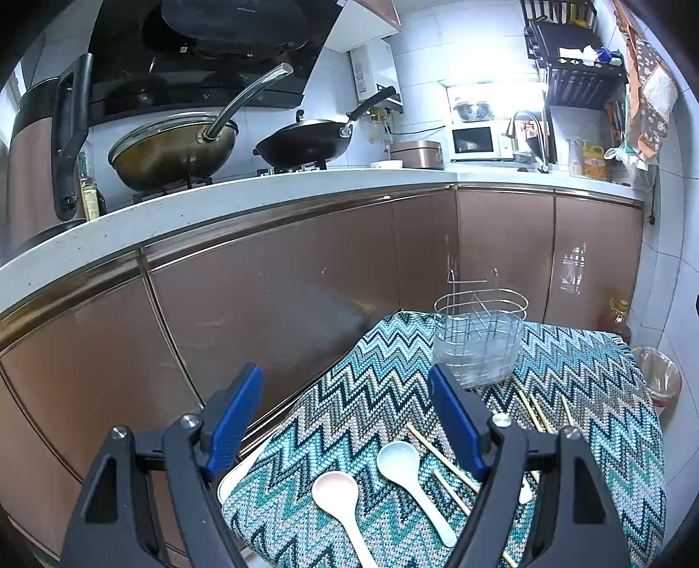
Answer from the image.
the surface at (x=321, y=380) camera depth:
44.5 centimeters
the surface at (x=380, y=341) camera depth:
54.0 centimeters
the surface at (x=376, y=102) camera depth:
60.6 centimeters
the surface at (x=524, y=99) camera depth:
103.0 centimeters
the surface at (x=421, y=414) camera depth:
34.6 centimeters
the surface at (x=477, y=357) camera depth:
34.4 centimeters
